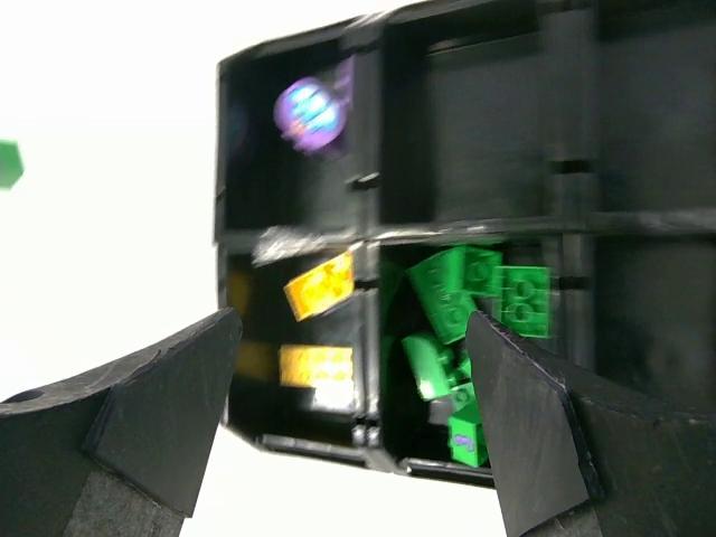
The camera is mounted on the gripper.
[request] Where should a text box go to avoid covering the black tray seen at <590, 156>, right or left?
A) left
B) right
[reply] A
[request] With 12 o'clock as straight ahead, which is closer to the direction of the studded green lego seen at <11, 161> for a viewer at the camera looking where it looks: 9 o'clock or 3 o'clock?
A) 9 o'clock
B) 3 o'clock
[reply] A
